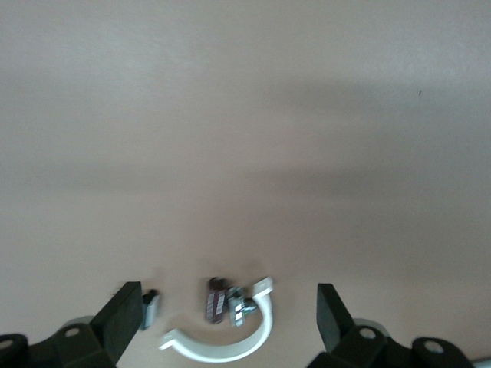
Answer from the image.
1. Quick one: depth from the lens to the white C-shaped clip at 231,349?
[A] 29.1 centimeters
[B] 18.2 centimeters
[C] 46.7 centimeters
C
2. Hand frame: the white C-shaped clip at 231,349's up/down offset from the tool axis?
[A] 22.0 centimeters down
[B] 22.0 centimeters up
A
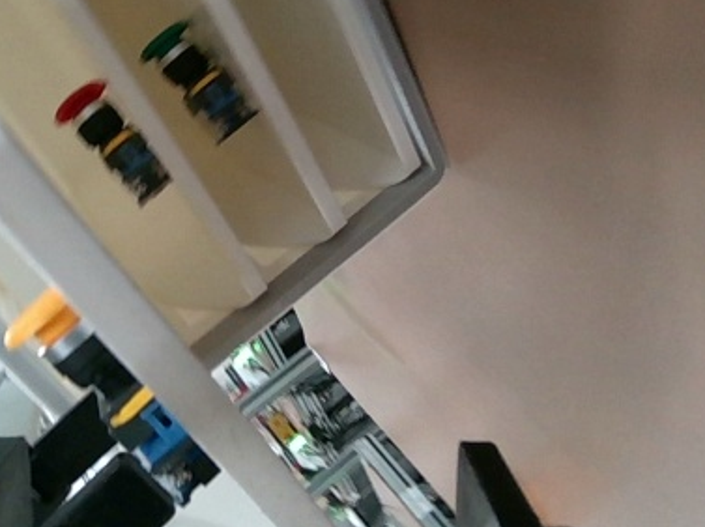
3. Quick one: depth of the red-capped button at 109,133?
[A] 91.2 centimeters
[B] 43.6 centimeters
B
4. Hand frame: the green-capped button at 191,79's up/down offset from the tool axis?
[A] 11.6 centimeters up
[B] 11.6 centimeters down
A
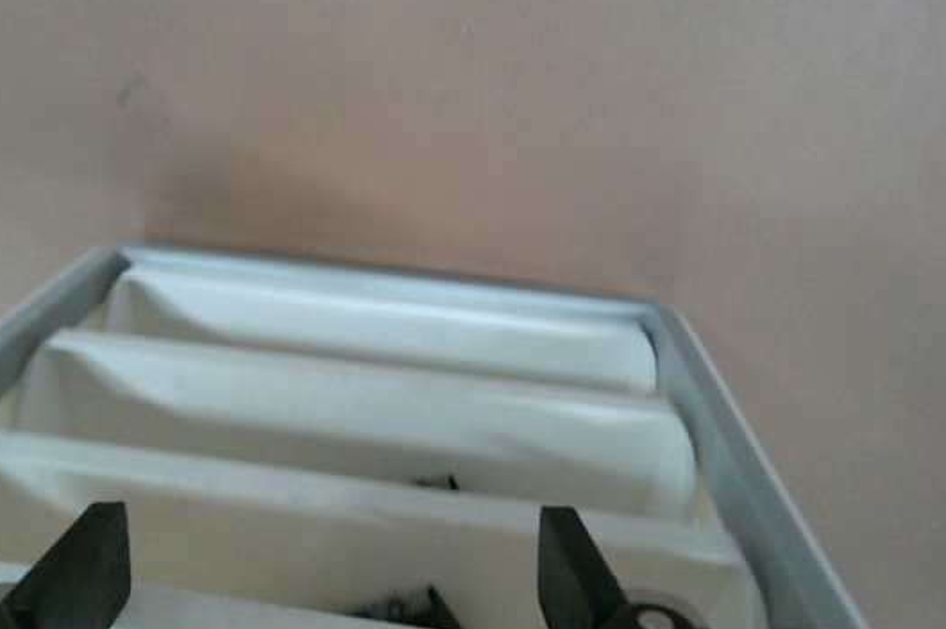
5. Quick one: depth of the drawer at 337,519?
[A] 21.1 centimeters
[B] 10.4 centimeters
A
